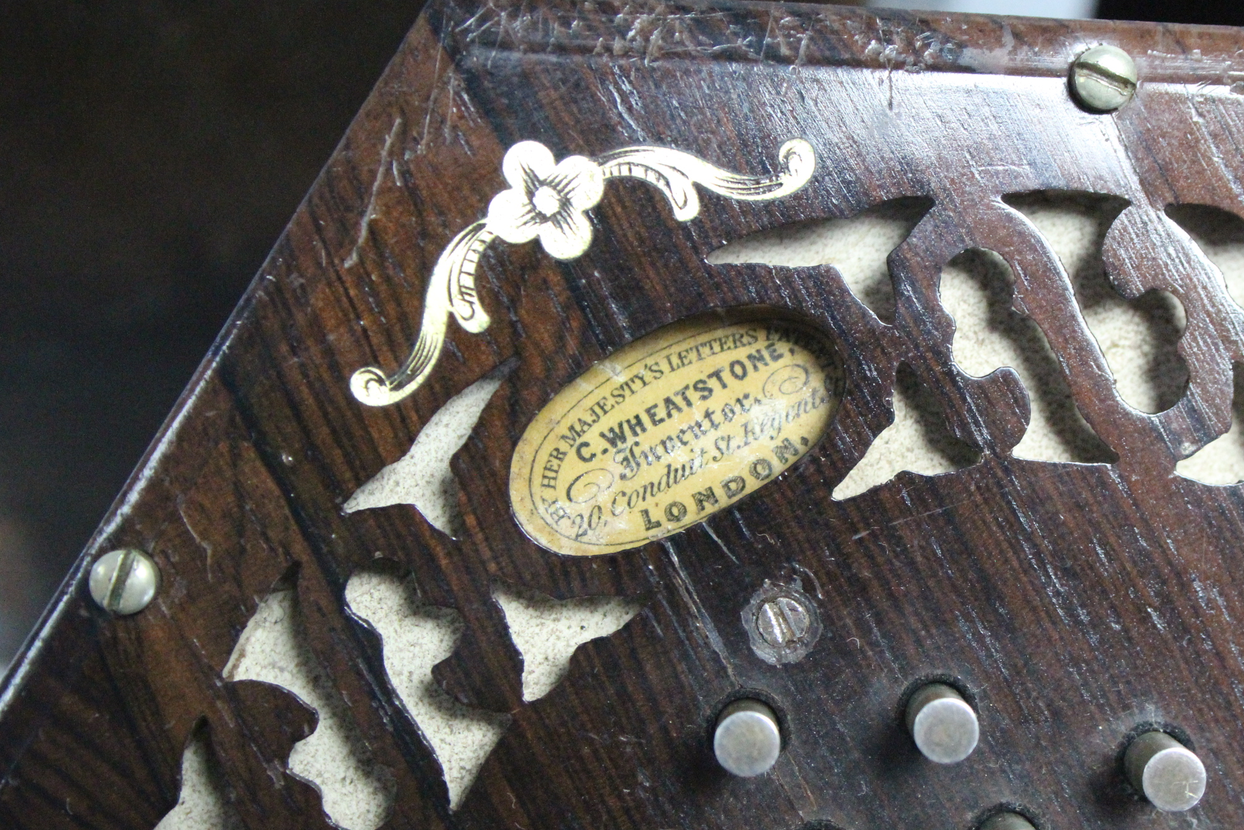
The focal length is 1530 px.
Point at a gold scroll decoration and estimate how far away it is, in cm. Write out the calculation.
Location: (559, 230)
Edges: (351, 374), (803, 140)
Span in pixels = √((803 − 351)² + (374 − 140)²) = 509 px
Real span ≈ 3.6 cm
Depth = focal length × real span ÷ span in pixels = 1530 × 3.6 ÷ 509 = 10.8 cm
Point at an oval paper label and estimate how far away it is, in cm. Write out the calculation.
Location: (672, 433)
Edges: (515, 510), (832, 354)
Span in pixels = √((832 − 515)² + (510 − 354)²) = 353 px
Real span ≈ 2.6 cm
Depth = focal length × real span ÷ span in pixels = 1530 × 2.6 ÷ 353 = 11.3 cm
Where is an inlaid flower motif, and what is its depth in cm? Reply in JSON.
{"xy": [547, 200], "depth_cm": 10.8}
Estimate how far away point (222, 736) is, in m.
0.110
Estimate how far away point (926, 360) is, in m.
0.112
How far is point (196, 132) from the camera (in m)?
0.131
